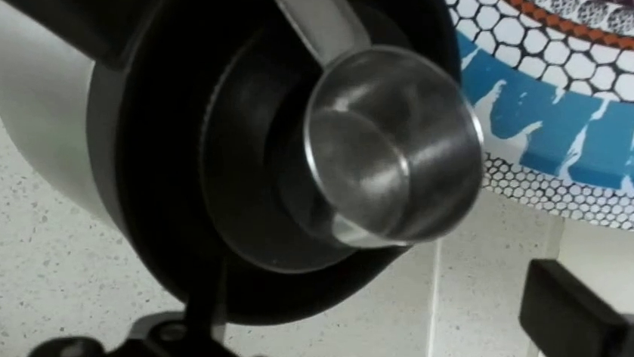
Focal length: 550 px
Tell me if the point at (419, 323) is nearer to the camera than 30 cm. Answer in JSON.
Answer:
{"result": false}
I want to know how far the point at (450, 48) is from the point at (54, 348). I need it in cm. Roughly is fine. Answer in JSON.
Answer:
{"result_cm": 15}
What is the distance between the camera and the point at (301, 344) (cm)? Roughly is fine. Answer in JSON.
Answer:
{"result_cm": 45}
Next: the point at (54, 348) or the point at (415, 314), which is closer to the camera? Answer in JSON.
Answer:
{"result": "point at (54, 348)"}
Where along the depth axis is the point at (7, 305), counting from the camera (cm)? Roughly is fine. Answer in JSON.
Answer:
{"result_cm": 30}
